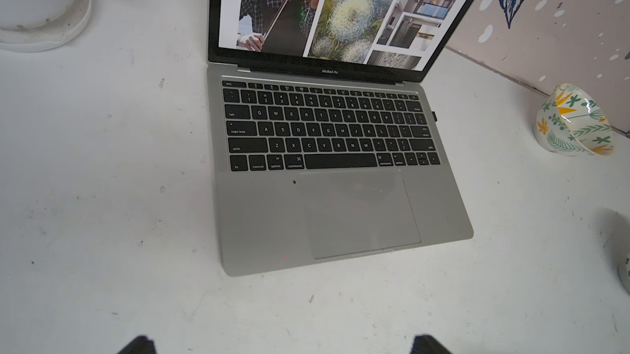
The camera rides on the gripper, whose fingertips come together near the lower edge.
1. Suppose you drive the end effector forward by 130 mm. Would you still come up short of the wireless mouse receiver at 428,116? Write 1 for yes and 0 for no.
1
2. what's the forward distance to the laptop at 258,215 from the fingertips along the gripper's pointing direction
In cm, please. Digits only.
16.7
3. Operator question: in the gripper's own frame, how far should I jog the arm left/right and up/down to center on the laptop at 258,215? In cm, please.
2.6 to the left and 5.2 down
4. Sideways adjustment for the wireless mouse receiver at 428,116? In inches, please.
8.0 to the right
